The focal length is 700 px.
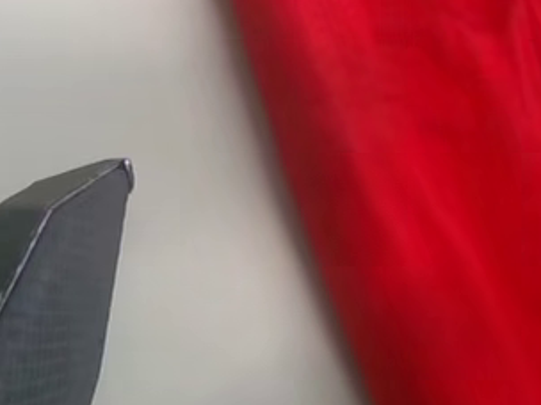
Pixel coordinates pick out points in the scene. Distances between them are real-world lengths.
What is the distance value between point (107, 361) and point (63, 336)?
0.093ft

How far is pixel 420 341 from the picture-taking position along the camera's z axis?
109 mm

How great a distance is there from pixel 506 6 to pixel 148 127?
0.092 meters

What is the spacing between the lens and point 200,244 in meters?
0.117

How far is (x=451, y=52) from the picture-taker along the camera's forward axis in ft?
0.454

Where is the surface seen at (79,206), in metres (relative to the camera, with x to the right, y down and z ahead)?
(-0.022, 0.000, 0.081)

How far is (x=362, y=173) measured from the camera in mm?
115

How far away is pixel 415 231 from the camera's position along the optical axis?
114mm

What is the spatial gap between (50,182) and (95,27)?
4.3 cm

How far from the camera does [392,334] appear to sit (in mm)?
110

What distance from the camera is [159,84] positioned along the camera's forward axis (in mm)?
121

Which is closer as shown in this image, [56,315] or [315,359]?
[56,315]

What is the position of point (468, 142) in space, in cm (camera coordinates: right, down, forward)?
(3.7, -1.1, 13.1)

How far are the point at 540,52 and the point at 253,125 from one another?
0.080 m

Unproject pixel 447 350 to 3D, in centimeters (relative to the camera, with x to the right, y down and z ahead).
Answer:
(2.7, 2.3, 11.0)

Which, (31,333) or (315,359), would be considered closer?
(31,333)

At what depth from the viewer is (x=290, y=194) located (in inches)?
4.74

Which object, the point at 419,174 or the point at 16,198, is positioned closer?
the point at 16,198

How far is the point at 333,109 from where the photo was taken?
0.385ft

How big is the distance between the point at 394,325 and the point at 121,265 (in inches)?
1.68
